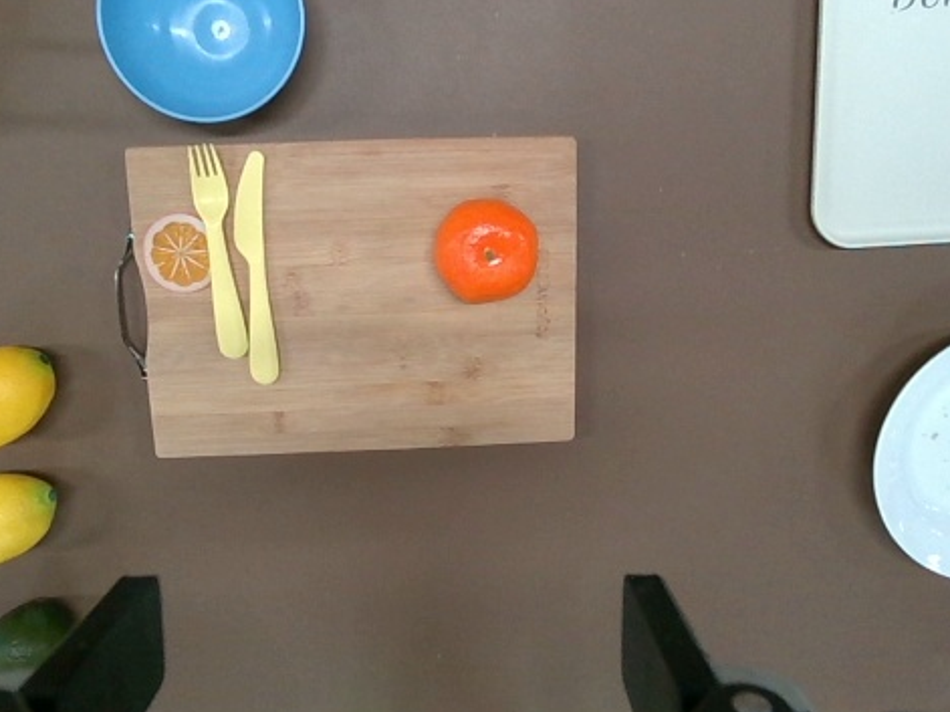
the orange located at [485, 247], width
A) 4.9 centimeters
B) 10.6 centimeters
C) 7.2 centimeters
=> C) 7.2 centimeters
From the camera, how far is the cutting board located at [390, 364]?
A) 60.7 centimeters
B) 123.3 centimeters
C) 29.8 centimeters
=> A) 60.7 centimeters
